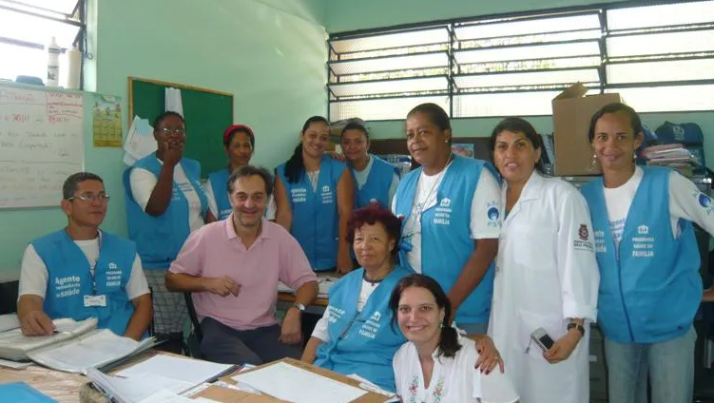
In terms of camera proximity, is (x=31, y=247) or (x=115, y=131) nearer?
(x=31, y=247)

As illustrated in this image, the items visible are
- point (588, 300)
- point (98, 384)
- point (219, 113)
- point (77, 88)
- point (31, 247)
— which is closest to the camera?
point (98, 384)

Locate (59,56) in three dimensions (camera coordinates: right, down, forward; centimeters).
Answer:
(-165, -80, 319)

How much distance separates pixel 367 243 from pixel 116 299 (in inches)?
45.8

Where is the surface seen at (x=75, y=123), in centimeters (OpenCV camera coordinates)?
(-156, -44, 320)

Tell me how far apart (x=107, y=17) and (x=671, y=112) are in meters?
3.92

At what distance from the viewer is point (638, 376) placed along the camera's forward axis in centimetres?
216

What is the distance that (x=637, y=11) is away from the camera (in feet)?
14.3

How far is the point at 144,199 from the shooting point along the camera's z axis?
10.4 feet

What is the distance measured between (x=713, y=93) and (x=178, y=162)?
12.4 feet

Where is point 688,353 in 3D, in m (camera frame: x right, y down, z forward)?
(1.17, 0.54, 2.03)

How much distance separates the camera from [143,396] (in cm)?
158

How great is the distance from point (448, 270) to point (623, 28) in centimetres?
321

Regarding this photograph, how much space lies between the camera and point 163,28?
12.4 feet

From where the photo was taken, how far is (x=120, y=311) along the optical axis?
8.19 ft

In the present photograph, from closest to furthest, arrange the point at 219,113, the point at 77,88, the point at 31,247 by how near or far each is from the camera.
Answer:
the point at 31,247
the point at 77,88
the point at 219,113

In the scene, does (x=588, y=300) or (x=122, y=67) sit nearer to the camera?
(x=588, y=300)

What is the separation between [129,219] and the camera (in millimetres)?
3326

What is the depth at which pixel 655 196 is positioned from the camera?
2060 mm

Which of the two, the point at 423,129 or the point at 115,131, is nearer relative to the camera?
the point at 423,129

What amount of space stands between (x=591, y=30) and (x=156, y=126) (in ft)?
11.1

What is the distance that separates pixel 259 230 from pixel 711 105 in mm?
3485

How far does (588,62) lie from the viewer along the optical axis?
14.9 ft
